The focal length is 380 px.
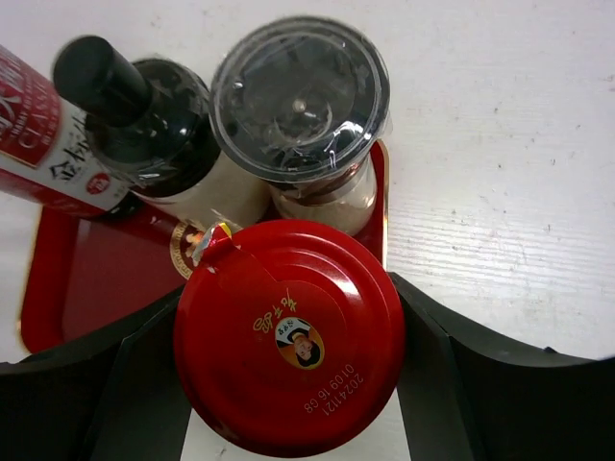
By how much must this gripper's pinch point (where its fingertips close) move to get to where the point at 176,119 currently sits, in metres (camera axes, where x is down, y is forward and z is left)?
(-0.065, 0.002, 0.048)

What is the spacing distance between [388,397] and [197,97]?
13.6 cm

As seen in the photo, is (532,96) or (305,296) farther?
(532,96)

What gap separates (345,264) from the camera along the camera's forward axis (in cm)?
10.3

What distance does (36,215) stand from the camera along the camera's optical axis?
284 mm

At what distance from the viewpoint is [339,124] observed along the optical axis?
122 millimetres

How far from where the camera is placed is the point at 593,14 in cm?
26.1

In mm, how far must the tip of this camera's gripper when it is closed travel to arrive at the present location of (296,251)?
47

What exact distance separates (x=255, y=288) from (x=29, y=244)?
26.4cm

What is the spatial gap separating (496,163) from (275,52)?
180 millimetres

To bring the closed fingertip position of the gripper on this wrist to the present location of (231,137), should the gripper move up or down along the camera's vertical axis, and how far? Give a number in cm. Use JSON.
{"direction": "up", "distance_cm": 5.2}

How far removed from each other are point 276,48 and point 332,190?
57mm

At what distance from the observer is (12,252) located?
280 mm

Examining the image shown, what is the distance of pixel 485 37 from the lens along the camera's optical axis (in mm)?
267

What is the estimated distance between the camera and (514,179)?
0.24 m

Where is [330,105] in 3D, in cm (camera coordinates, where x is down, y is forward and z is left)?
(-4.2, 12.3, -0.7)

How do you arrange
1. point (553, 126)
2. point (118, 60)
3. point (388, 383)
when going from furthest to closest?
point (553, 126)
point (118, 60)
point (388, 383)

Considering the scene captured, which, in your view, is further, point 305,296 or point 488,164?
point 488,164

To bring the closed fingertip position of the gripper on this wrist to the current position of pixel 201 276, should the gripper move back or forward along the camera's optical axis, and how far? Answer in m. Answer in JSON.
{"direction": "back", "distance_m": 0.046}

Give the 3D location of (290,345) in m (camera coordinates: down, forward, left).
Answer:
(0.029, 0.097, 0.005)

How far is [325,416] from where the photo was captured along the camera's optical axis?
0.308ft

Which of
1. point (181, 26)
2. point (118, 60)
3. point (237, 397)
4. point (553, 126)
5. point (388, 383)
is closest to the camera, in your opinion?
point (388, 383)

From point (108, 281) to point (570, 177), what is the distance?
1.043ft

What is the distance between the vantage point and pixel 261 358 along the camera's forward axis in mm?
97

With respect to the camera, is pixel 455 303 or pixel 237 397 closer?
pixel 237 397

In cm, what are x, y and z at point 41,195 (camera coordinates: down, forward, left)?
(-2.1, 20.2, 14.5)

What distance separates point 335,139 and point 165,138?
73 mm
